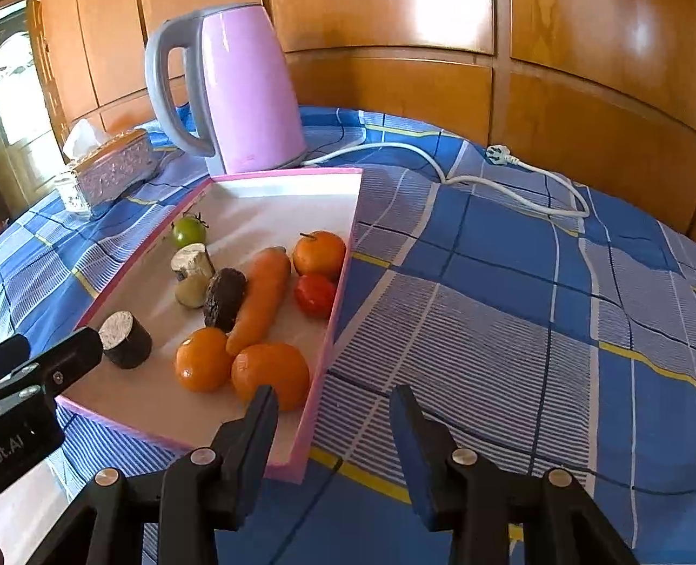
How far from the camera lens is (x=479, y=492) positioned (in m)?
0.059

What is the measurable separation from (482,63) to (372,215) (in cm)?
30.7

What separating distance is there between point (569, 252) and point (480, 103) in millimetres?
272

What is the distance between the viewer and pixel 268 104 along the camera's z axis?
348mm

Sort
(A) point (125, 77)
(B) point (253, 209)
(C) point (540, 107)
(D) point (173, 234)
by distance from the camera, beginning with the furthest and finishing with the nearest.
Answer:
(A) point (125, 77) > (C) point (540, 107) > (B) point (253, 209) > (D) point (173, 234)

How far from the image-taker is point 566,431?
0.486ft

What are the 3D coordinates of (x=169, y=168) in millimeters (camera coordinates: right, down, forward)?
(-309, -207, 501)

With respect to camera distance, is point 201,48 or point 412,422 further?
point 201,48

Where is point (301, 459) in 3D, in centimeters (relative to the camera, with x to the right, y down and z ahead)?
(-2.0, 7.8, 13.2)

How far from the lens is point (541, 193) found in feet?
1.099

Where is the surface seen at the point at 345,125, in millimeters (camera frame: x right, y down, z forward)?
(-2, -257, 501)

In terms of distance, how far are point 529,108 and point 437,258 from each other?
1.034 feet

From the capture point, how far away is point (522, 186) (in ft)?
1.148

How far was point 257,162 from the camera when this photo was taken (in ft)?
1.243

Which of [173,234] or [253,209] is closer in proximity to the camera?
[173,234]

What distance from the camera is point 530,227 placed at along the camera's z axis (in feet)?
0.936

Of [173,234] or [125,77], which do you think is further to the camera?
[125,77]

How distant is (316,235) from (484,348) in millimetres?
136

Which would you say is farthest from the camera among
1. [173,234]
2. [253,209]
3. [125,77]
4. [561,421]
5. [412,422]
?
[125,77]

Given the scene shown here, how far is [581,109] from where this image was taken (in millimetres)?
333

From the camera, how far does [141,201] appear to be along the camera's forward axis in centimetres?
42.1

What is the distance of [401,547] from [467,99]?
51.2 cm

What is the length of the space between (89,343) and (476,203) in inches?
12.77
